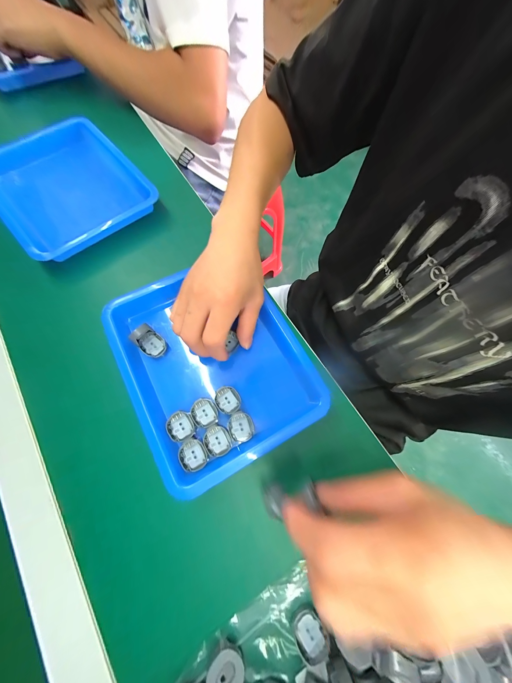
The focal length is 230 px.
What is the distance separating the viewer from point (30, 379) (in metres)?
0.316

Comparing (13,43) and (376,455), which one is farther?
(13,43)

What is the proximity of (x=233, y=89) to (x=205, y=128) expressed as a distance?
0.211m

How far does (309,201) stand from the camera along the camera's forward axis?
4.281ft

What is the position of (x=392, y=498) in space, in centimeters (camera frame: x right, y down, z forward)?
(8.4, 9.6, 13.9)

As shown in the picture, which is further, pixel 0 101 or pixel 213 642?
pixel 0 101

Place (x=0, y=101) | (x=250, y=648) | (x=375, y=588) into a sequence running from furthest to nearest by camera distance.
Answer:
(x=0, y=101) → (x=250, y=648) → (x=375, y=588)

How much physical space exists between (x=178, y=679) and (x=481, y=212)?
0.416m

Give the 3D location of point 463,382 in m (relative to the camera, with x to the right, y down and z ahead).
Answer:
(0.198, 0.039, 0.217)

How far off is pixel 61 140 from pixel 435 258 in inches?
20.98

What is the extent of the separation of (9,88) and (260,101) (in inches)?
19.45

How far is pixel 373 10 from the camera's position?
18.2 centimetres

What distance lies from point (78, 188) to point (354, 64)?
1.303 ft

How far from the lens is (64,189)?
0.350 meters

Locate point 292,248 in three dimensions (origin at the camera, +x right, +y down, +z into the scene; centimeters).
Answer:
(19.5, -49.4, 121.3)

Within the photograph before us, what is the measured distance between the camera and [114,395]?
371 mm

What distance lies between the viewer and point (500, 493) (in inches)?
35.09

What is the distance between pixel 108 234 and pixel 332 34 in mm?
319

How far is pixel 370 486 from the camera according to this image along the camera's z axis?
6.03 inches

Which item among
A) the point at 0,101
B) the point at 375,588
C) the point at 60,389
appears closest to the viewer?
the point at 375,588

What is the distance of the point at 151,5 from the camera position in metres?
0.342

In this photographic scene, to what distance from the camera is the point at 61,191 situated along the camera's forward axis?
350mm

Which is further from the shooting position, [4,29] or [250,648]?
[4,29]
